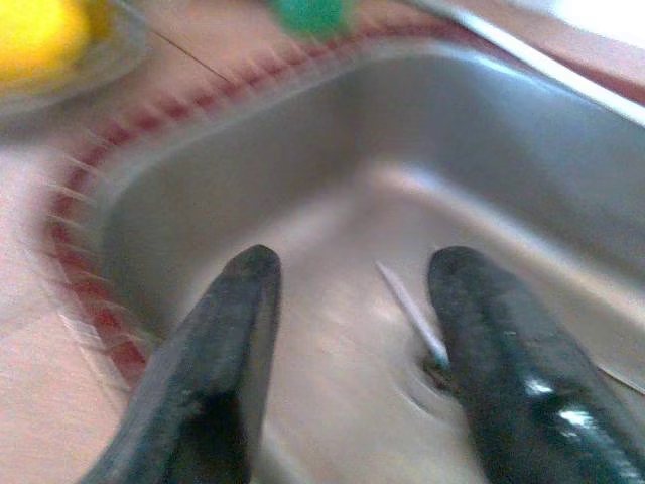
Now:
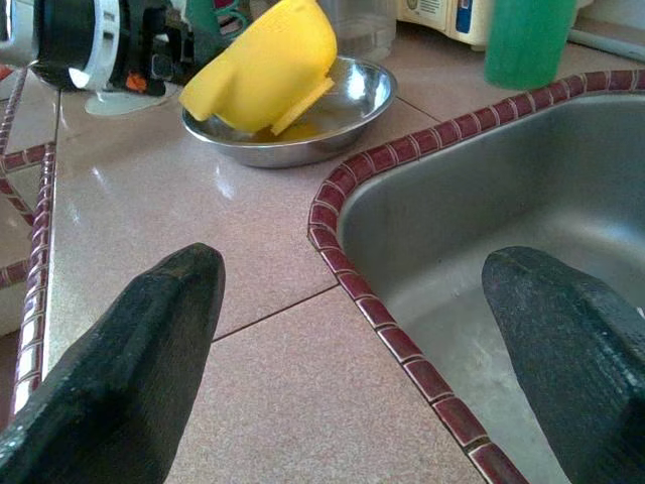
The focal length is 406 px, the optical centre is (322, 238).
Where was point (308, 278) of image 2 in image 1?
[15, 292]
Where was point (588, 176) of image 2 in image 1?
[398, 127]
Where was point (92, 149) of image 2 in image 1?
out of view
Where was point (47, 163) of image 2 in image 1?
out of view
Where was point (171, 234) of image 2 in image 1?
out of view
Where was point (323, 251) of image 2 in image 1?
[44, 251]
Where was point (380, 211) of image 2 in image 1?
[161, 185]
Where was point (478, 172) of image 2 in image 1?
[281, 130]
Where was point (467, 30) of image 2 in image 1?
out of view
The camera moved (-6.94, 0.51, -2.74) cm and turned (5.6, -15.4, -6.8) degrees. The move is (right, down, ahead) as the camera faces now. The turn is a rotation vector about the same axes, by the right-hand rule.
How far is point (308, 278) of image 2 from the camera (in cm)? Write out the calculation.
Match in image 1: (15, 292)
Lens distortion: small
Corrected for the turn = (15, 292) rotated by (-5.6, 15.4, 6.8) degrees = (152, 296)
Parallax in x = 152 - 308 = -156 px
Pixels from centre = 152 - 322 = -170 px
Depth = (focal length · move right - pixels from centre · move ahead) / parallax = (406 · (-6.94) - (-170) · (-2.74)) / (-156) = (-2817.64 - 465.8) / (-156) = -3283.44 / (-156) = 21.0 cm
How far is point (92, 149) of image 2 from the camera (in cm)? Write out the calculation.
Match in image 1: out of view, so can't triangulate
Depth by eye ≈ 35.0 cm
